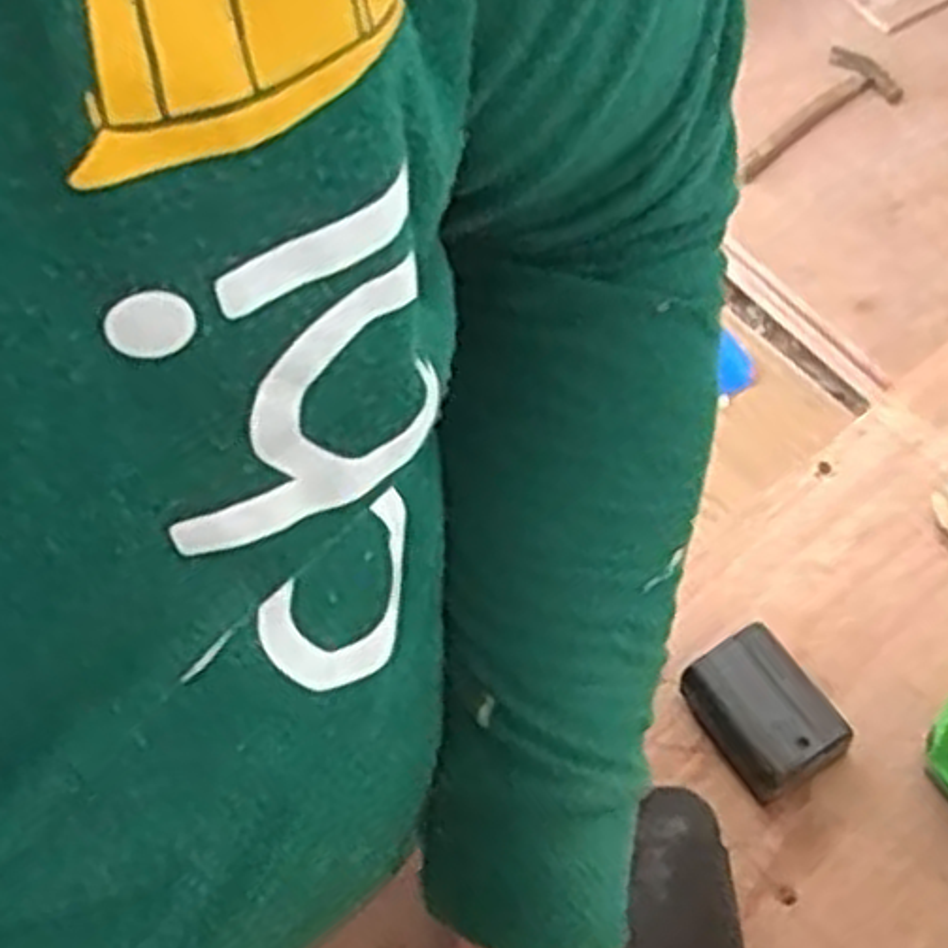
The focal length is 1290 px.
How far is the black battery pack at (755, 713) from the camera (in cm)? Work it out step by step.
Opposite edges: (713, 647), (812, 777)
Physical size ≈ 7.6 cm
Apparent size = √((812 − 713)² + (777 − 647)²) = 163 px
Depth = focal length × physical size ÷ apparent size = 1290 × 7.6 ÷ 163 = 60.1 cm
